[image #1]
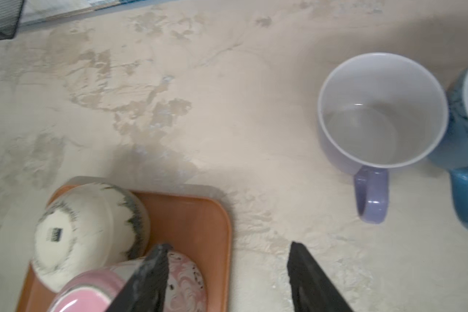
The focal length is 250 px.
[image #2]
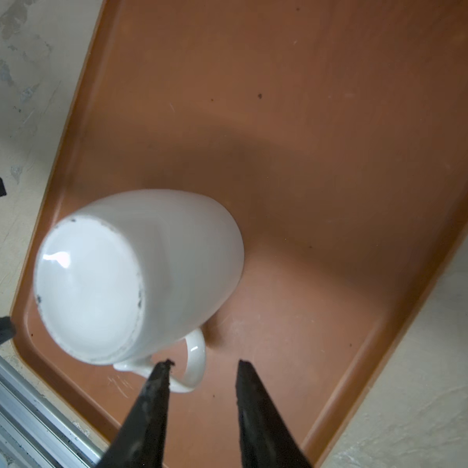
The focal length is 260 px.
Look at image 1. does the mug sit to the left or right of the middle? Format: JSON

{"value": "right"}

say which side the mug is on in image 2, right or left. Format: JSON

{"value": "left"}

